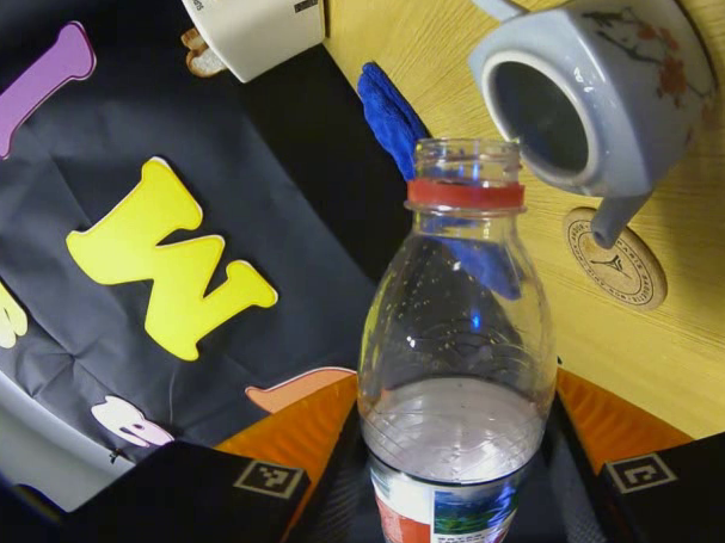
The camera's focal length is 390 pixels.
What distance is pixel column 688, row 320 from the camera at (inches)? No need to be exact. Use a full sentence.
The camera sees pixel column 688, row 320 at a depth of 6in.
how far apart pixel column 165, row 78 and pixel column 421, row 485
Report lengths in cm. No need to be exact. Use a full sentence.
The distance of pixel column 165, row 78 from pixel column 421, row 485 is about 67cm.
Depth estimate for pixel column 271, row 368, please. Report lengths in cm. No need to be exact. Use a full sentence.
Pixel column 271, row 368 is at a depth of 72cm.
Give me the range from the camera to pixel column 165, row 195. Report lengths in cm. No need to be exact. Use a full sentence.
Pixel column 165, row 195 appears at a camera distance of 57cm.
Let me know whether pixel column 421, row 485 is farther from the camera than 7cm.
Yes.
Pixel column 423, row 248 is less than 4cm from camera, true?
No.
